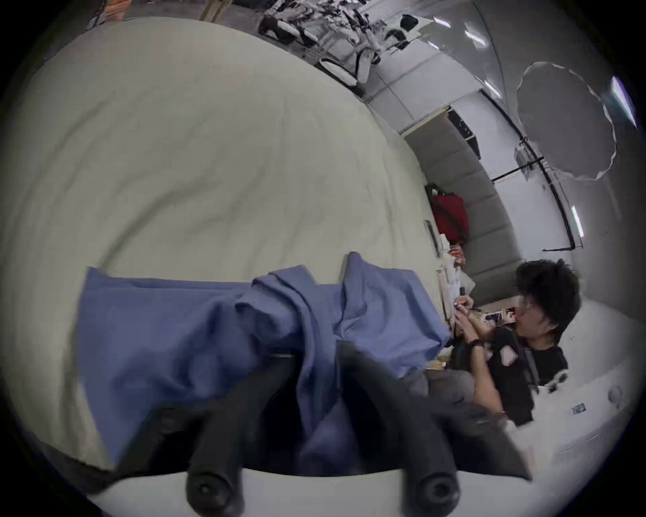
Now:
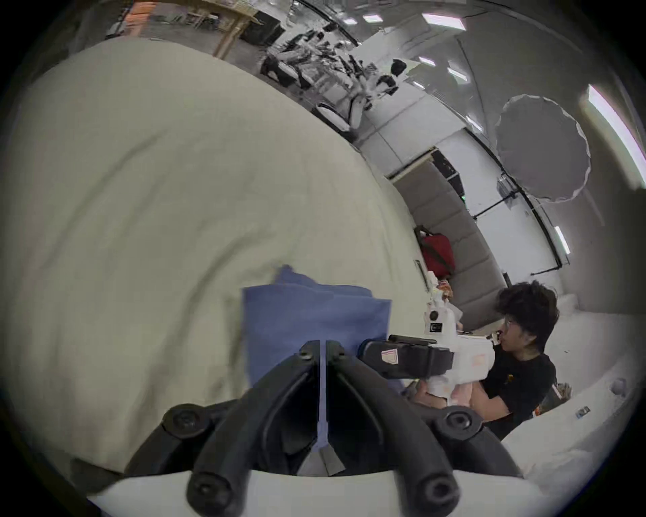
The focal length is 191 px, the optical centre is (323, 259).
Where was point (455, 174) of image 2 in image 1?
[472, 136]
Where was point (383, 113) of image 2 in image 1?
[394, 69]
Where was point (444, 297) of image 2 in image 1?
[456, 264]
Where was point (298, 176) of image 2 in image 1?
[269, 114]
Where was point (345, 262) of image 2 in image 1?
[323, 216]
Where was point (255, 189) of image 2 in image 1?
[199, 130]
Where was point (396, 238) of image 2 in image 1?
[402, 192]
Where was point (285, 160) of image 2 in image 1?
[253, 98]
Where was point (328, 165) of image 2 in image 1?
[316, 106]
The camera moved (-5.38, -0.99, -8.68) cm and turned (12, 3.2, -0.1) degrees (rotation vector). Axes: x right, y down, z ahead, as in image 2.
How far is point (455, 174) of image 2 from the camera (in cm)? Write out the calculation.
Same point in image 1: (472, 136)
Lens distortion: too large to triangulate
Depth: about 332.4 cm
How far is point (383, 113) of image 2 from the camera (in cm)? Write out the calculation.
Same point in image 1: (394, 69)
Lens distortion: too large to triangulate
Depth: about 281.6 cm
